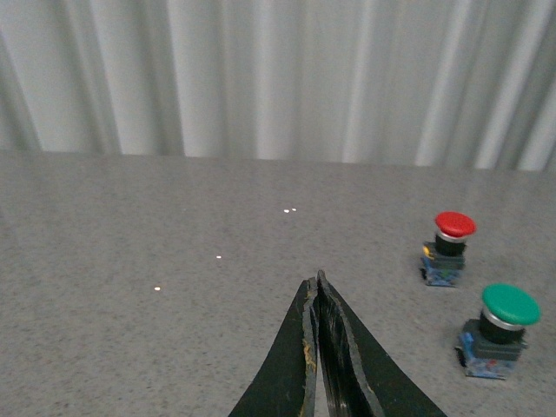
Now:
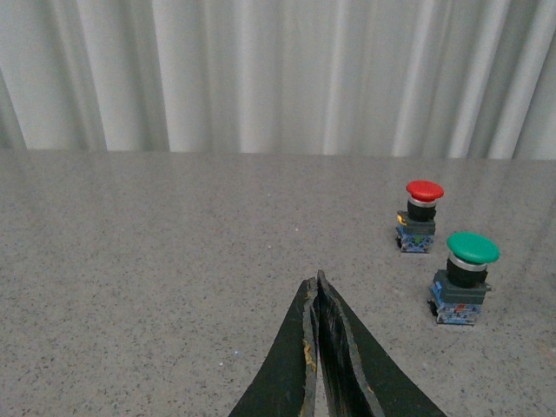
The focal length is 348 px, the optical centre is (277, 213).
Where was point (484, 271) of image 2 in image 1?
[521, 330]
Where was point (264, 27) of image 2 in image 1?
[285, 30]
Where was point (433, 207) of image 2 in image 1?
[463, 242]
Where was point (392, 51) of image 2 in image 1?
[420, 56]
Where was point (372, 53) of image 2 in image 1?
[398, 58]
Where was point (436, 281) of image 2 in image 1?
[467, 331]
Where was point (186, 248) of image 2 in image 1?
[201, 273]
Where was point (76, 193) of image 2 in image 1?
[90, 204]
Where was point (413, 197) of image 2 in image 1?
[441, 231]
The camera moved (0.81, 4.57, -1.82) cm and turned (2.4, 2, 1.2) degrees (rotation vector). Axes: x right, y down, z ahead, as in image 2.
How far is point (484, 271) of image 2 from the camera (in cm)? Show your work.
Same point in image 1: (521, 330)
Lens distortion: small
Without the rotation = (521, 330) rotated by (-2.4, -2, -1.2) degrees = (509, 338)
Disparity in y = 338 - 271 = 67 px
Pixels from centre = 338 - 213 = 125 px
Depth = (focal length · move down - pixels from centre · move ahead) / disparity = (348 · 4.57 - 125 · (-1.82)) / 67 = (1590.36 - (-227.5)) / 67 = 1817.86 / 67 = 27.1 cm
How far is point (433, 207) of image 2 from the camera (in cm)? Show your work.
Same point in image 1: (463, 242)
Lens distortion: small
Without the rotation = (463, 242) rotated by (-2.4, -2, -1.2) degrees = (449, 252)
Disparity in y = 252 - 207 = 45 px
Pixels from centre = 252 - 213 = 39 px
Depth = (focal length · move down - pixels from centre · move ahead) / disparity = (348 · 4.57 - 39 · (-1.82)) / 45 = (1590.36 - (-70.98)) / 45 = 1661.34 / 45 = 36.9 cm
